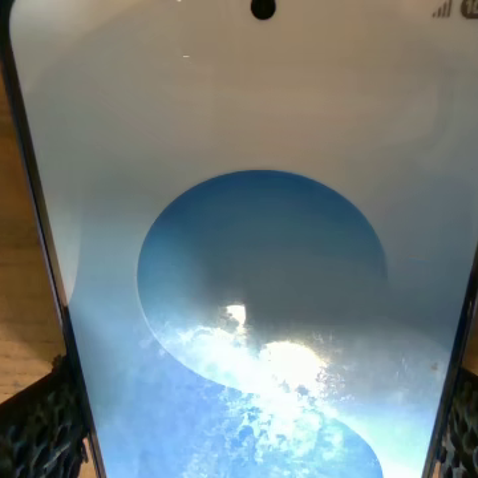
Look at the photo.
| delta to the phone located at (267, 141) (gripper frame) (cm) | 0.2 to the right, 5.7 up and 0.6 back |
